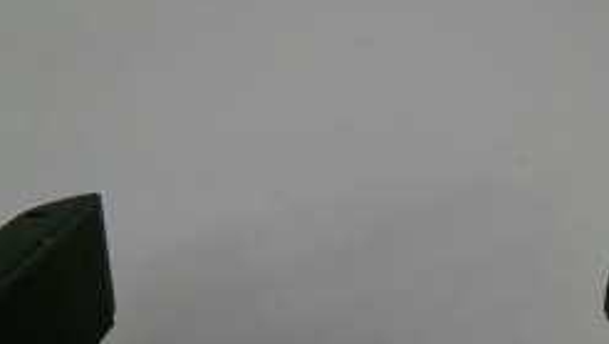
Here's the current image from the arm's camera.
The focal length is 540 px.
Which has the lower depth value, the surface at <147, 285> or the surface at <115, 122>?
A: the surface at <147, 285>
B: the surface at <115, 122>
Answer:
A
how far is the surface at <211, 280> from the surface at <162, 97> in real life
A: 5 cm
B: 12 cm
C: 7 cm
Answer:
C
Depth-wise, the surface at <394, 13> or the surface at <204, 95>: which comes first?
A: the surface at <394, 13>
B: the surface at <204, 95>
Answer:
B
Depth of the surface at <558, 176> from the viewer?
A: 110 cm
B: 61 cm
C: 19 cm
D: 34 cm
Answer:
C
